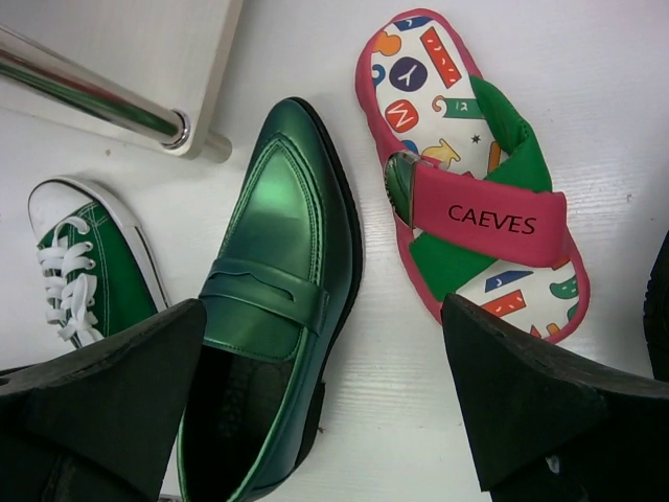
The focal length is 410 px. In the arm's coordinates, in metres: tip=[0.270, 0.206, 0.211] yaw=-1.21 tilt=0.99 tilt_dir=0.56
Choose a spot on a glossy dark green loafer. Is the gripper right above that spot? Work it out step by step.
Glossy dark green loafer: at (282, 284)
Going straight down, the gripper lands at: (402, 297)
Gap right in the picture ≈ -0.071 m
Gap up in the picture ≈ 0.011 m
Picture right, in the arm's axes = (cos(yaw), sin(yaw)) = (cos(-1.21), sin(-1.21)) = (0.353, -0.936)
Picture up, in the arm's axes = (-sin(yaw), cos(yaw)) = (0.936, 0.353)
Move = gap right × picture right + gap up × picture up = -0.071 × (0.353, -0.936) + 0.011 × (0.936, 0.353) = (-0.015, 0.070) m
Goal = tip + move = (0.270, 0.206) + (-0.015, 0.070) = (0.255, 0.276) m
Length of the move = √((-0.015)² + 0.070²) = 0.072 m
Lined up (within 0.02 m)? 0.072 ≥ 0.02, so no
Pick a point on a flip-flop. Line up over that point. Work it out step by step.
Flip-flop: at (484, 235)
Going straight down, the gripper lands at: (402, 297)
Gap right in the picture ≈ 0.061 m
Gap up in the picture ≈ 0.036 m
Picture right, in the arm's axes = (cos(yaw), sin(yaw)) = (cos(-1.21), sin(-1.21)) = (0.353, -0.936)
Picture up, in the arm's axes = (-sin(yaw), cos(yaw)) = (0.936, 0.353)
Move = gap right × picture right + gap up × picture up = 0.061 × (0.353, -0.936) + 0.036 × (0.936, 0.353) = (0.055, -0.044) m
Goal = tip + move = (0.270, 0.206) + (0.055, -0.044) = (0.325, 0.162) m
Length of the move = √(0.055² + (-0.044)²) = 0.070 m
Lined up before moving (within 0.02 m)? 0.070 ≥ 0.02, so no
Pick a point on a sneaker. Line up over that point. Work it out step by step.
Sneaker: at (102, 284)
Going straight down, the gripper lands at: (402, 297)
Gap right in the picture ≈ -0.250 m
Gap up in the picture ≈ 0.014 m
Picture right, in the arm's axes = (cos(yaw), sin(yaw)) = (cos(-1.21), sin(-1.21)) = (0.353, -0.936)
Picture up, in the arm's axes = (-sin(yaw), cos(yaw)) = (0.936, 0.353)
Move = gap right × picture right + gap up × picture up = -0.250 × (0.353, -0.936) + 0.014 × (0.936, 0.353) = (-0.075, 0.239) m
Goal = tip + move = (0.270, 0.206) + (-0.075, 0.239) = (0.195, 0.445) m
Length of the move = √((-0.075)² + 0.239²) = 0.250 m
Lined up before moving (within 0.02 m)? 0.250 ≥ 0.02, so no
